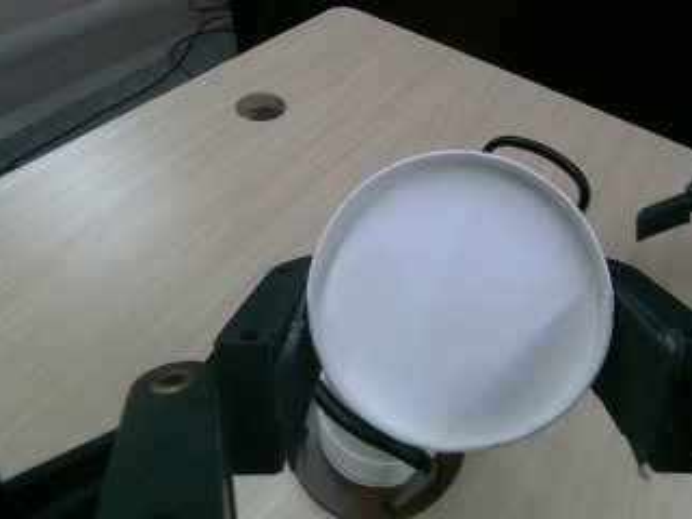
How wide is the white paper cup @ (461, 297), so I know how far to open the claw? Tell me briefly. The span of the white paper cup @ (461, 297) from edge to edge is 2in.
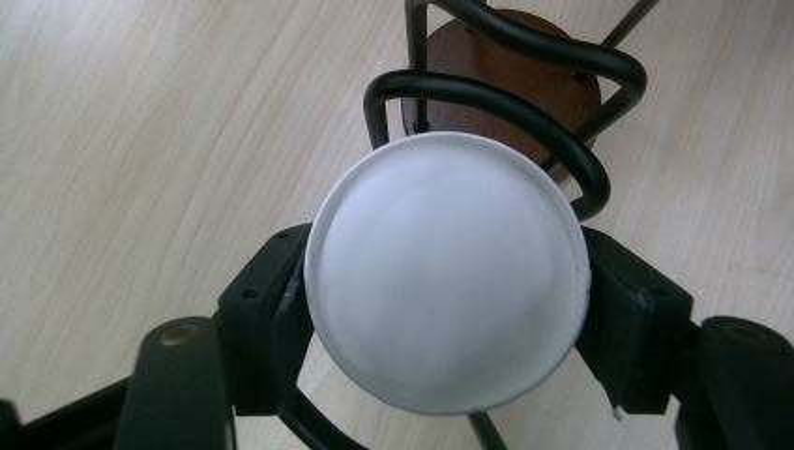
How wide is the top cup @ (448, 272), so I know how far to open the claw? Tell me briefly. The span of the top cup @ (448, 272) from edge to edge is 2in.
